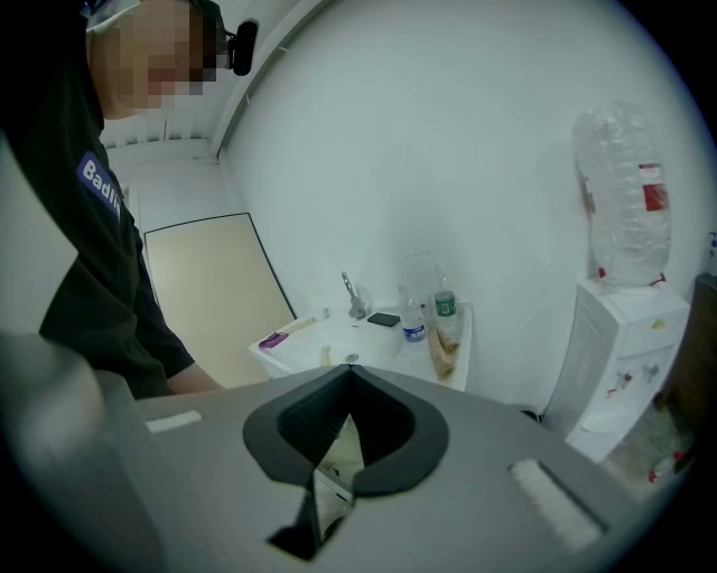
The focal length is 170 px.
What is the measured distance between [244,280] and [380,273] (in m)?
1.063

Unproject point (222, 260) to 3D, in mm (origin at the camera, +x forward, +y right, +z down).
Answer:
(1087, -1022, -176)

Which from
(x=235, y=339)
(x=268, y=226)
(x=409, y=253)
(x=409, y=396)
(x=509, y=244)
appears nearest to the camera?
(x=409, y=396)

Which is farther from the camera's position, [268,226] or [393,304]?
[268,226]

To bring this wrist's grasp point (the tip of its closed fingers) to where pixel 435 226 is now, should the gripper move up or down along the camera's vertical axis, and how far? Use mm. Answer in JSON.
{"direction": "up", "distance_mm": 261}

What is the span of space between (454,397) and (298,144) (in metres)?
1.176

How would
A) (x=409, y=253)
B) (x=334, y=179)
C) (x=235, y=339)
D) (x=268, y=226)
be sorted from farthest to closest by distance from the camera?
(x=268, y=226) > (x=235, y=339) > (x=334, y=179) > (x=409, y=253)

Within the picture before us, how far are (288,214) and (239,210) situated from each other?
0.938m

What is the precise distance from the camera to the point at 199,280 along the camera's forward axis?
0.951m

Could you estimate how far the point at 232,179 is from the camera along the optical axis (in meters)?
1.387

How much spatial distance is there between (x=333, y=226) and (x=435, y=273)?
0.543 m

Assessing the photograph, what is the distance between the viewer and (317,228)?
91.2cm

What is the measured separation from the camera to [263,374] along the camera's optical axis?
3.689 feet

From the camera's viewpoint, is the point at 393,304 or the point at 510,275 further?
the point at 393,304

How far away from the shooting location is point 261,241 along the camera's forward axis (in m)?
1.341

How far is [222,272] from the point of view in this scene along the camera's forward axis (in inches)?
42.24

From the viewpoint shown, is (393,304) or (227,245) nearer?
(393,304)

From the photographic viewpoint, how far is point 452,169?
0.465 meters

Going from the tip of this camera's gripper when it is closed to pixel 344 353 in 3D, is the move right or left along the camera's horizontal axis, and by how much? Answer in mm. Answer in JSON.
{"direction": "left", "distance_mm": 48}

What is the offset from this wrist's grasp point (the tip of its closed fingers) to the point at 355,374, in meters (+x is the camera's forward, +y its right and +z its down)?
(-0.012, 0.006, 0.002)

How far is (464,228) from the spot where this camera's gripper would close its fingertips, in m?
0.607

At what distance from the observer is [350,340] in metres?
0.734

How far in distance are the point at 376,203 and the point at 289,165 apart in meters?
0.662

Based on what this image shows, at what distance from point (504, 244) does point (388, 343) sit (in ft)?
1.778

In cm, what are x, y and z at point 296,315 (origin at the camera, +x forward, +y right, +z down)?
(138.3, -51.4, 27.1)

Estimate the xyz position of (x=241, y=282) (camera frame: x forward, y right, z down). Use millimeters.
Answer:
(1163, -890, -5)

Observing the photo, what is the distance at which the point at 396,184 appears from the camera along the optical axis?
595 mm
